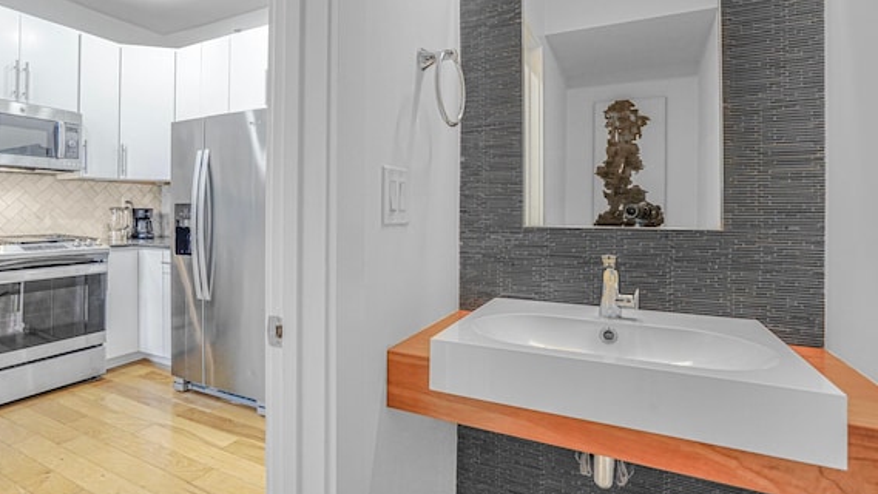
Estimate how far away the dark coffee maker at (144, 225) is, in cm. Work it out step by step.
Edge pixels: (143, 207), (143, 239)
Physical size ≈ 25.3 cm
Size in the image = 239 - 207 = 32 px
Focal length ≈ 490 px
Distance = focal length * physical size / size in the image = 490 * 25.3 / 32 = 387.4 cm
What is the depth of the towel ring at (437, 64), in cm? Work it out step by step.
Edge pixels: (435, 51), (457, 126)
Physical size ≈ 21.3 cm
Size in the image = sqrt((457 - 435)^2 + (126 - 51)^2) = 78 px
Distance = focal length * physical size / size in the image = 490 * 21.3 / 78 = 133.8 cm
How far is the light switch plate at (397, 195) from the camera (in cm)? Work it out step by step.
Edge pixels: (395, 167), (395, 225)
Physical size ≈ 14.0 cm
Size in the image = 225 - 167 = 58 px
Distance = focal length * physical size / size in the image = 490 * 14.0 / 58 = 118.3 cm
